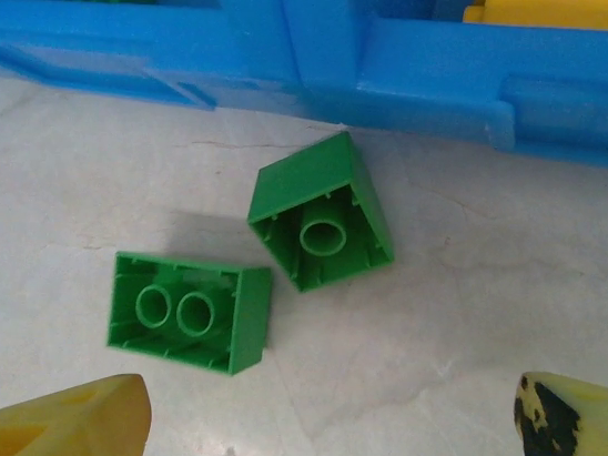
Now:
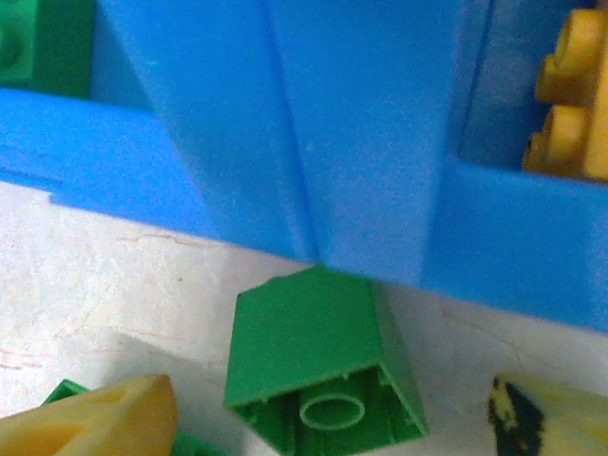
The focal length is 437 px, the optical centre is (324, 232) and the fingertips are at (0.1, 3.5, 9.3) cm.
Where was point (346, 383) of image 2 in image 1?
[330, 207]
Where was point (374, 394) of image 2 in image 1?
[353, 224]
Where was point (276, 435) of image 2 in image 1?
[284, 254]
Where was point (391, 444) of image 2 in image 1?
[367, 269]
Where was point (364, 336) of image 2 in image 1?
[341, 168]
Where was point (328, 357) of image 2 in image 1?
[316, 183]
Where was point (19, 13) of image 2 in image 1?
out of view
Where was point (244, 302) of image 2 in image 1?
[263, 173]
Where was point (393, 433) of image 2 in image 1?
[369, 261]
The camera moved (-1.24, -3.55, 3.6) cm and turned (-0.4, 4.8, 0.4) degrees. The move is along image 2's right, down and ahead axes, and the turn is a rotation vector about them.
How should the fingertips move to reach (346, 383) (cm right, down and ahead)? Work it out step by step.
Match in image 1: (330, 207)
Lens distortion: small
Corrected for the turn = (330, 207) rotated by (0.4, -4.8, -0.4) degrees = (293, 204)
Disparity in y = 204 - 383 = -179 px
Pixels from centre = 204 - 232 = -28 px
Depth = (focal length * move down - pixels from centre * move ahead) / disparity = (437 * (-3.55) - (-28) * 3.6) / (-179) = (-1551.35 - (-100.8)) / (-179) = -1450.55 / (-179) = 8.1 cm
Right of the camera = (x - centre x) * depth / focal length = (346 - 324) * 8.1 / 437 = 0.4 cm
Down from the camera = (y - centre y) * depth / focal length = (383 - 232) * 8.1 / 437 = 2.8 cm
From the fingertips = (right, down, depth) - fingertips = (0.4, 2.8, 8.1) - (0.1, 3.5, 9.3) = (0.3, -0.7, -1.2) cm
Is that point where the fingertips would close? maybe
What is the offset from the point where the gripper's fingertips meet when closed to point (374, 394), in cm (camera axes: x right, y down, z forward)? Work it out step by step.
Match in image 1: (353, 224)
Lens distortion: small
Corrected for the turn = (353, 224) rotated by (0.4, -4.8, -0.4) degrees = (316, 221)
Disparity in y = 221 - 394 = -173 px
Pixels from centre = 221 - 232 = -11 px
Depth = (focal length * move down - pixels from centre * move ahead) / disparity = (437 * (-3.55) - (-11) * 3.6) / (-173) = (-1551.35 - (-39.6)) / (-173) = -1511.75 / (-173) = 8.7 cm
Right of the camera = (x - centre x) * depth / focal length = (374 - 324) * 8.7 / 437 = 1.0 cm
Down from the camera = (y - centre y) * depth / focal length = (394 - 232) * 8.7 / 437 = 3.2 cm
From the fingertips = (right, down, depth) - fingertips = (1.0, 3.2, 8.7) - (0.1, 3.5, 9.3) = (0.9, -0.3, -0.6) cm
Is that point where the fingertips would close? yes
